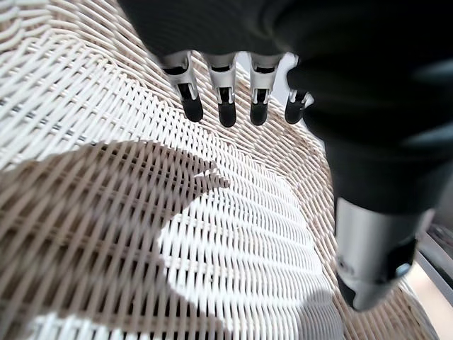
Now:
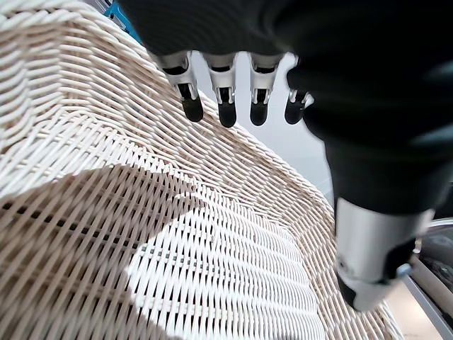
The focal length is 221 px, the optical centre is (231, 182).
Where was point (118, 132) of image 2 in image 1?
[109, 62]
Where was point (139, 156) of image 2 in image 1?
[132, 88]
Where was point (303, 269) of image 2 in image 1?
[300, 213]
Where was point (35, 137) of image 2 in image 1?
[25, 49]
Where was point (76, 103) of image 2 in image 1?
[65, 26]
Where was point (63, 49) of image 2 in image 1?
out of view
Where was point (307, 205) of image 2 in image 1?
[304, 154]
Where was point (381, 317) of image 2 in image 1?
hidden
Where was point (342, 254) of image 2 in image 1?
on the gripper
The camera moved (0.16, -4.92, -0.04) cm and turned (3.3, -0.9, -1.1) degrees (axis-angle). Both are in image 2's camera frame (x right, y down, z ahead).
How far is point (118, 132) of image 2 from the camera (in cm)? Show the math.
Match in image 1: (109, 62)
Lens distortion: small
Without the rotation = (109, 62) rotated by (-3.3, 0.9, 1.1) degrees = (119, 77)
Disparity in y = 77 − 132 = -55 px
Pixels from centre = 77 − 182 = -105 px
Depth = (focal length × move down − pixels from centre × move ahead) / disparity = (221 × (-4.92) − (-105) × (-0.04)) / (-55) = (-1087.32 − 4.2) / (-55) = -1091.52 / (-55) = 19.8 cm
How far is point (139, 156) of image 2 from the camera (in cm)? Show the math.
Match in image 1: (132, 88)
Lens distortion: small
Without the rotation = (132, 88) rotated by (-3.3, 0.9, 1.1) degrees = (140, 101)
Disparity in y = 101 − 156 = -55 px
Pixels from centre = 101 − 182 = -81 px
Depth = (focal length × move down − pixels from centre × move ahead) / disparity = (221 × (-4.92) − (-81) × (-0.04)) / (-55) = (-1087.32 − 3.24) / (-55) = -1090.56 / (-55) = 19.8 cm
